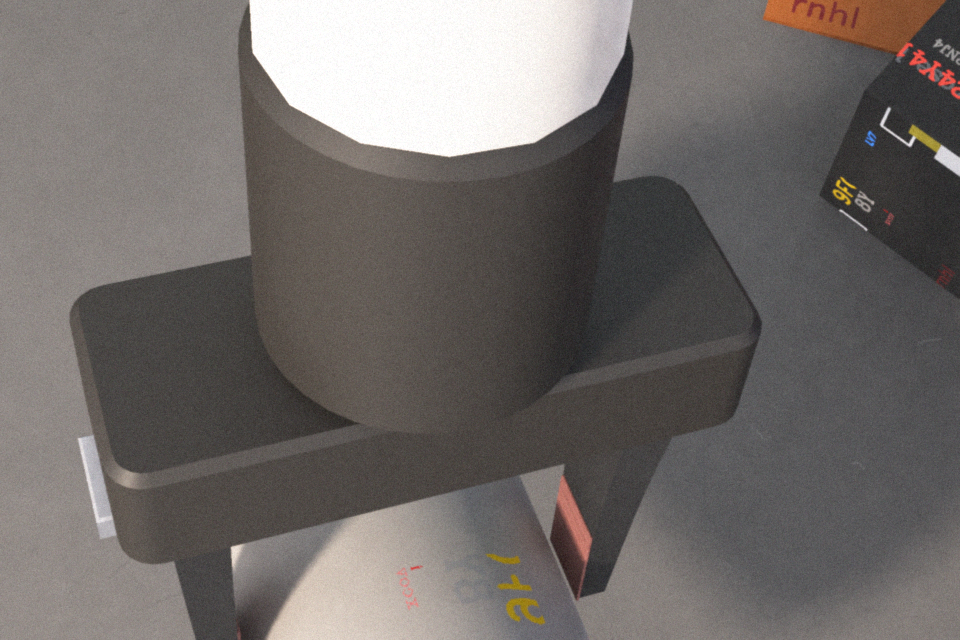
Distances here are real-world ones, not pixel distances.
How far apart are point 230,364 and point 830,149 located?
33.3 centimetres

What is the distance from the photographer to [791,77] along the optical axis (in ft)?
1.82

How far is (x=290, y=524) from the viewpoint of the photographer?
0.27m

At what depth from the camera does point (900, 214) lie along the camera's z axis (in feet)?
1.66

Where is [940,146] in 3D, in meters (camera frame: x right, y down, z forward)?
(0.135, -0.051, 0.462)

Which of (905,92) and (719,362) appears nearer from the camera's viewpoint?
(719,362)

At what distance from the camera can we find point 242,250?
531 mm

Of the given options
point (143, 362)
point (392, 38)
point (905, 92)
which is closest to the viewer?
point (392, 38)

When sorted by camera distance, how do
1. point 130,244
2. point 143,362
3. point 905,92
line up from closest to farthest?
point 143,362, point 905,92, point 130,244

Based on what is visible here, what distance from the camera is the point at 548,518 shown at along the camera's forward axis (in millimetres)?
496

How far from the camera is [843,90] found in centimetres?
55.2

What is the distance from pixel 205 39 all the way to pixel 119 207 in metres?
0.07

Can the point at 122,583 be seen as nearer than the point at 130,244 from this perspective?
Yes

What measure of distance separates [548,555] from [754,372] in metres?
0.19

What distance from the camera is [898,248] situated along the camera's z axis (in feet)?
1.72

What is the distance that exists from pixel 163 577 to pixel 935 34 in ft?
0.94

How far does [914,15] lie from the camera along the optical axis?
22.08 inches

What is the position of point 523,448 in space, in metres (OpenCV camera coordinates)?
(0.007, 0.022, 0.272)

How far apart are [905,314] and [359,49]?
0.36 m

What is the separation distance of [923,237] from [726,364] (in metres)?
0.26

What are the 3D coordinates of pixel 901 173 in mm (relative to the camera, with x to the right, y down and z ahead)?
(130, -45, 488)

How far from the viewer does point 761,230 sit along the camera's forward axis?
532 mm
